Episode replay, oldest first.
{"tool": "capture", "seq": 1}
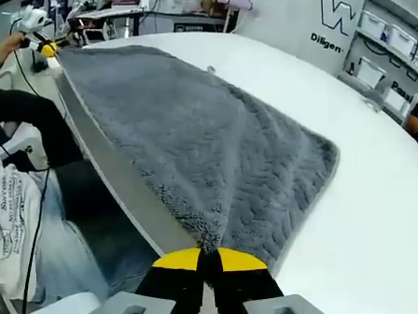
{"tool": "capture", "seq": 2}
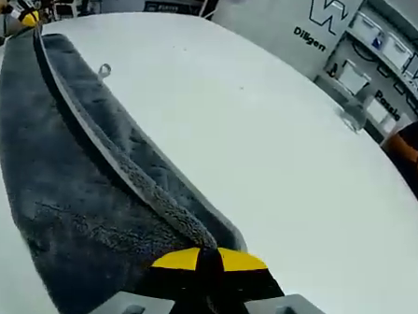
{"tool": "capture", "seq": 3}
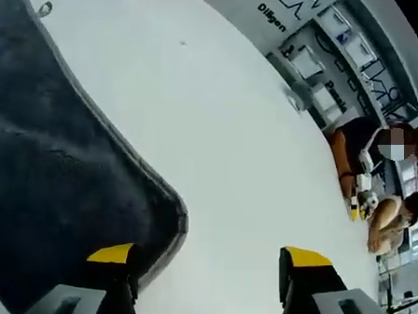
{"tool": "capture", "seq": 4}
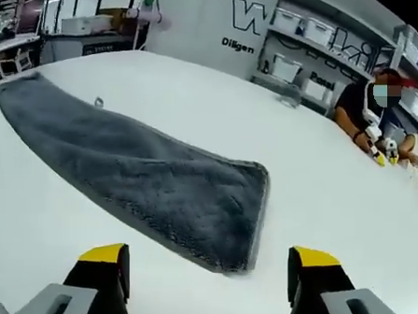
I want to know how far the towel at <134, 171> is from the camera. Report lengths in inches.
8.4
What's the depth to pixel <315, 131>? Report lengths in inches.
24.8
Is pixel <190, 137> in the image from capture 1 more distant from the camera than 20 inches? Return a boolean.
false
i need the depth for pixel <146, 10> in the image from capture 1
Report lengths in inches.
83.9
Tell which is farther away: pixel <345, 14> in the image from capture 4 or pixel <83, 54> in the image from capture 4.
pixel <83, 54> in the image from capture 4
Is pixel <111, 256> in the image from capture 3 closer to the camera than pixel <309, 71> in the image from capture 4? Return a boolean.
true
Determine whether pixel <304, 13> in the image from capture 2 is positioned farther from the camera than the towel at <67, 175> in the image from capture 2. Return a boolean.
true
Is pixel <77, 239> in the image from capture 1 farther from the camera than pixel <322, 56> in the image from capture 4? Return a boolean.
false
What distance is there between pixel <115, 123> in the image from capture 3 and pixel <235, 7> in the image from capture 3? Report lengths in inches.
97.6
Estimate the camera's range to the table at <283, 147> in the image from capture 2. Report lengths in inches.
12.7
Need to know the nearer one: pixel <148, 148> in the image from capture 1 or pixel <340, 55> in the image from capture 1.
pixel <148, 148> in the image from capture 1
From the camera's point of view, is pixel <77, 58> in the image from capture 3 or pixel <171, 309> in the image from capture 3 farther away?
pixel <77, 58> in the image from capture 3
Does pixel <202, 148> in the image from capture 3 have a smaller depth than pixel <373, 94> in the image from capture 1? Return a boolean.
true
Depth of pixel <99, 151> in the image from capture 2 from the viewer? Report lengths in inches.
6.9
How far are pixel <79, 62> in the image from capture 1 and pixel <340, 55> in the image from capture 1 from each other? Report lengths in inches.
109.5
